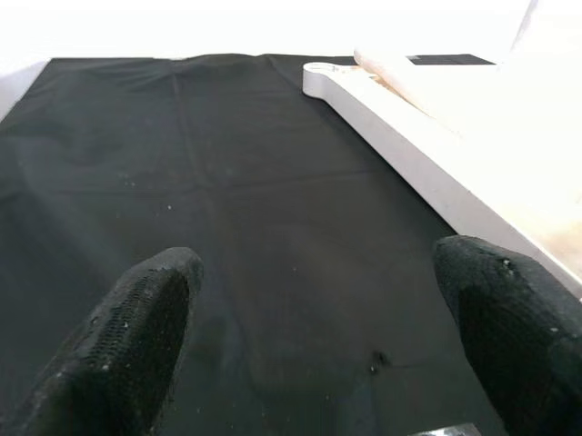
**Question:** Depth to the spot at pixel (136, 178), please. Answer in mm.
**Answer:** 314

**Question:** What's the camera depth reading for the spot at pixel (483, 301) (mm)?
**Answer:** 76

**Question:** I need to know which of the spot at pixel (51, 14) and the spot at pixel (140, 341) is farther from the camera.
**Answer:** spot at pixel (51, 14)

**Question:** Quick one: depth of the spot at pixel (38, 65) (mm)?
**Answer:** 546

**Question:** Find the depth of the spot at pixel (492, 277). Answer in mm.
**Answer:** 74

